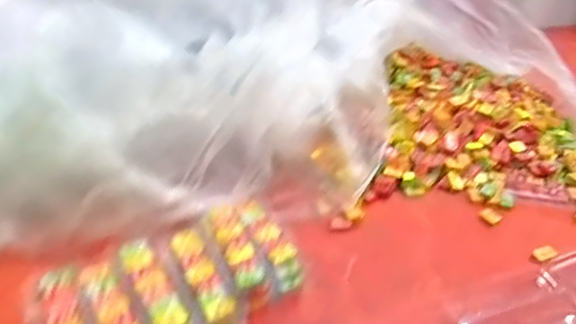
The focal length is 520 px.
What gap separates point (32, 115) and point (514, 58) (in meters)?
0.763

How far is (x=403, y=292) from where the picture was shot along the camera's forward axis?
0.534 metres

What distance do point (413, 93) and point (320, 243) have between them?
39.9cm

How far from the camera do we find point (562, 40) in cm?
120.5

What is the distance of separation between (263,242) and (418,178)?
25.0 cm

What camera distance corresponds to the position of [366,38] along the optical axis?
806 mm

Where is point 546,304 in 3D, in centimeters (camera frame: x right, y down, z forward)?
(26.7, 14.8, 50.6)

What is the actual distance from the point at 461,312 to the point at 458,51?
0.607m

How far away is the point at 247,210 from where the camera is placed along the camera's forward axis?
1.959 feet

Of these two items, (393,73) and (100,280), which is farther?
(393,73)

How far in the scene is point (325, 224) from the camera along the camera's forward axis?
0.616m

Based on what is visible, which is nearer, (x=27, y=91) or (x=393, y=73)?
(x=27, y=91)

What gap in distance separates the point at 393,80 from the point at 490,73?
206 mm

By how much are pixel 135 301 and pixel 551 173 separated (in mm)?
554

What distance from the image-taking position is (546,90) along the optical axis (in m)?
0.906

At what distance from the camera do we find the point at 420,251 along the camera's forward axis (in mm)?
580

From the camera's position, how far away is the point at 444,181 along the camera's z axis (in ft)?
2.232

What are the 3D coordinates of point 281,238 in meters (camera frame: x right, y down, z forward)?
(-0.004, 0.080, 0.558)

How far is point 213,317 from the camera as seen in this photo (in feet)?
1.576

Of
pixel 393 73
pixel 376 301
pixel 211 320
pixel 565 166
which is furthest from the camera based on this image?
pixel 393 73

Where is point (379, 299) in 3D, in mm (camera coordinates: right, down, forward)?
(95, 140, 528)

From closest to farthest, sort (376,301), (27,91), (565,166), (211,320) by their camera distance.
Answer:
(211,320) → (376,301) → (27,91) → (565,166)
